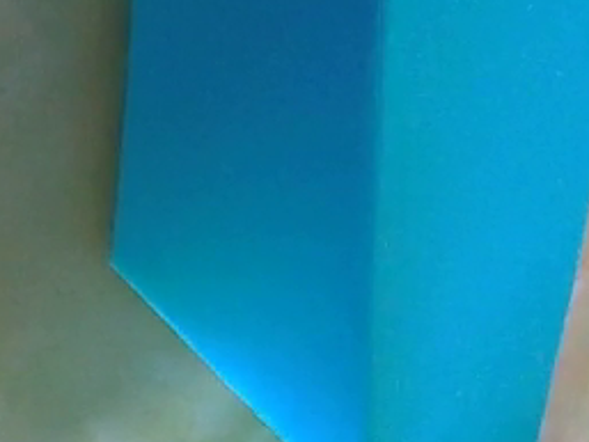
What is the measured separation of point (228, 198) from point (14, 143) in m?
0.02

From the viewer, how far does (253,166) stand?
0.10 meters

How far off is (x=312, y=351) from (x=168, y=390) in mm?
22

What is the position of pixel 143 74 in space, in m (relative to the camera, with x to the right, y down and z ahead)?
(-0.016, -0.015, 0.097)

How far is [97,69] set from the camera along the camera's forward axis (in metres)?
0.10

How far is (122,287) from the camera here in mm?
107

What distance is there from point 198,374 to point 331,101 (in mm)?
42

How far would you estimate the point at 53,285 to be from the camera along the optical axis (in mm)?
101

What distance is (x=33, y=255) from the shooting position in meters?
0.10

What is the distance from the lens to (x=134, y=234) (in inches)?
3.99

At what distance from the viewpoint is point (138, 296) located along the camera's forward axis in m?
0.11

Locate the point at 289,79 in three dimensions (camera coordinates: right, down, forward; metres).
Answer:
(0.000, -0.015, 0.100)

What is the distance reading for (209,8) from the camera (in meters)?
0.10
